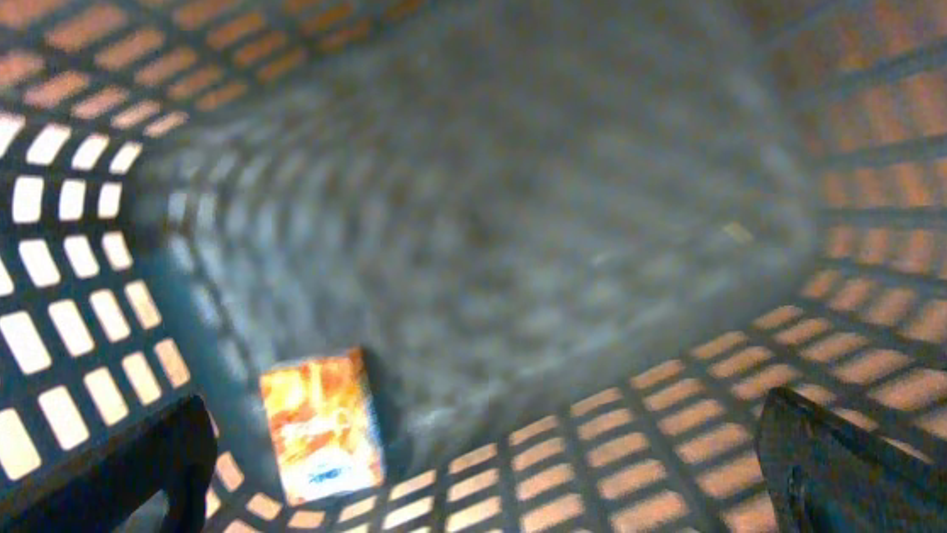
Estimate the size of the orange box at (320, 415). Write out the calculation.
Real size ≈ 7.4 cm
Endpoints: (308, 360), (338, 493)
Size in pixels = √((338 − 308)² + (493 − 360)²) = 136 px
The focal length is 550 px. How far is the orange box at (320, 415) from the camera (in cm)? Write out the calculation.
Distance from the camera = focal length × real size / size in pixels = 550 × 7.4 / 136 = 29.9 cm
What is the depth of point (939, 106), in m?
0.213
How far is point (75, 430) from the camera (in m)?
0.230
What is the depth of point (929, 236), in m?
0.237
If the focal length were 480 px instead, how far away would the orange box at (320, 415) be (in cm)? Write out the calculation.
Distance from the camera = focal length × real size / size in pixels = 480 × 7.4 / 136 = 26.1 cm
